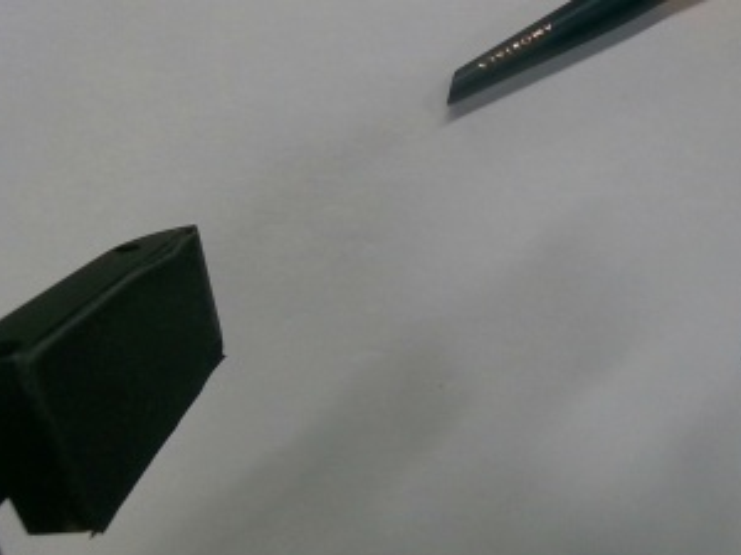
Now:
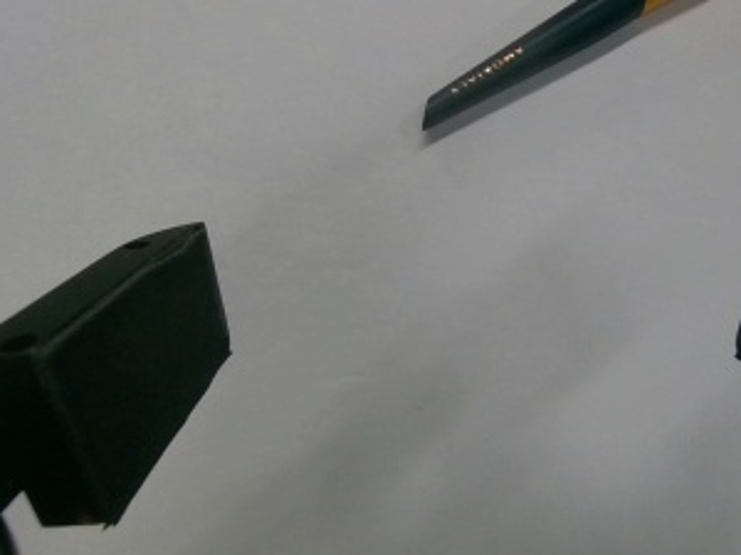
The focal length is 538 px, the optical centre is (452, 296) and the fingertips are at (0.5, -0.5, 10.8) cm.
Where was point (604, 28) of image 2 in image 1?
[635, 8]
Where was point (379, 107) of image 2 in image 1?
[403, 79]
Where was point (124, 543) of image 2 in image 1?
[111, 542]
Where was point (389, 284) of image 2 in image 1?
[408, 261]
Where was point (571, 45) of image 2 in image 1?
[601, 24]
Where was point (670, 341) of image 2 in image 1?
[682, 335]
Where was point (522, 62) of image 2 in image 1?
[550, 39]
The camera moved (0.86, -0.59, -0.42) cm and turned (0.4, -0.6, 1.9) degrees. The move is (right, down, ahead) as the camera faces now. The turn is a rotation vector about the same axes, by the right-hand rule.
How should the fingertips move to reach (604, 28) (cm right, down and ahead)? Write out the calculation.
Same point in image 1: (635, 8)
Lens distortion: small
Corrected for the turn = (635, 8) rotated by (-0.4, 0.6, -1.9) degrees = (631, 6)
Disparity in x = 631 - 604 = 27 px
Pixels from centre = 631 - 452 = 179 px
Depth = (focal length * move right - pixels from centre * move ahead) / disparity = (538 * 0.86 - 179 * (-0.42)) / 27 = (462.68 - (-75.18)) / 27 = 537.86 / 27 = 19.9 cm
Right of the camera = (x - centre x) * depth / focal length = (604 - 452) * 19.9 / 538 = 5.6 cm
Down from the camera = (y - centre y) * depth / focal length = (28 - 296) * 19.9 / 538 = -9.9 cm
Offset = (right, down, depth) - fingertips = (5.6, -9.9, 19.9) - (0.5, -0.5, 10.8) = (5.1, -9.4, 9.1) cm
Between the fingers? no
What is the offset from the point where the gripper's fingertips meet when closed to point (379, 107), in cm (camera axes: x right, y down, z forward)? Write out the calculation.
Same point in image 1: (403, 79)
Lens distortion: small
Corrected for the turn = (403, 79) rotated by (-0.4, 0.6, -1.9) degrees = (402, 85)
Disparity in x = 402 - 379 = 23 px
Pixels from centre = 402 - 452 = -50 px
Depth = (focal length * move right - pixels from centre * move ahead) / disparity = (538 * 0.86 - (-50) * (-0.42)) / 23 = (462.68 - 21) / 23 = 441.68 / 23 = 19.2 cm
Right of the camera = (x - centre x) * depth / focal length = (379 - 452) * 19.2 / 538 = -2.6 cm
Down from the camera = (y - centre y) * depth / focal length = (107 - 296) * 19.2 / 538 = -6.7 cm
Offset = (right, down, depth) - fingertips = (-2.6, -6.7, 19.2) - (0.5, -0.5, 10.8) = (-3.1, -6.2, 8.4) cm
Between the fingers? no
